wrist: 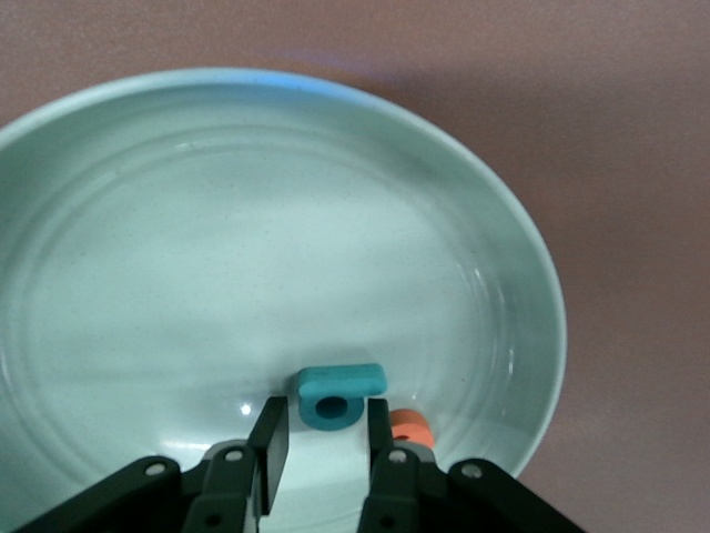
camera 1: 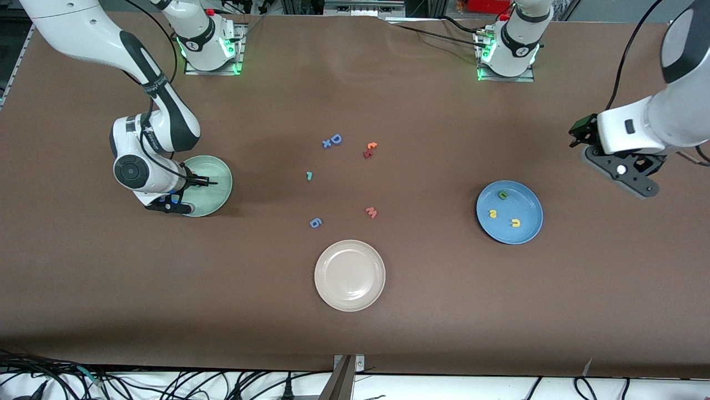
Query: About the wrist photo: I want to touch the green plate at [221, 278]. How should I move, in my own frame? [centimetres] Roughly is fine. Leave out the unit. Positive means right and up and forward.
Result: (-3, +6, -2)
